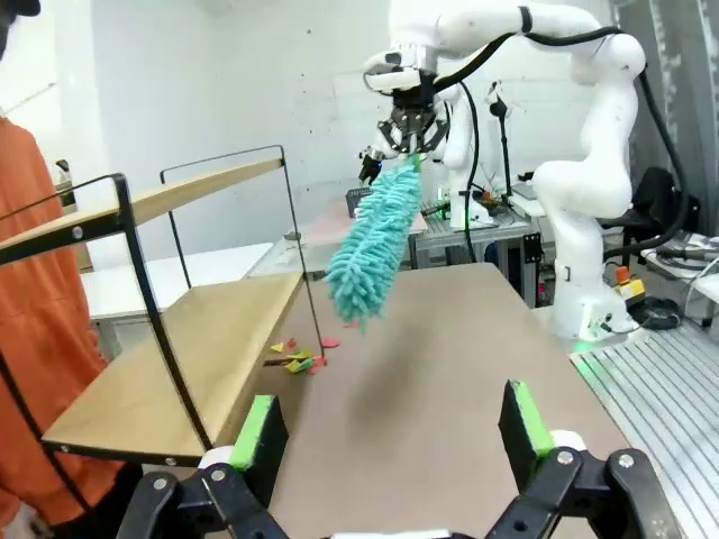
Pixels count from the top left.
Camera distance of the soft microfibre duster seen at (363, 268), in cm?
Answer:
47 cm
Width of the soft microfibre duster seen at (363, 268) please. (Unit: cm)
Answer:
7 cm
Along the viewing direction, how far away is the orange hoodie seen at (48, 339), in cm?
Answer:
50 cm
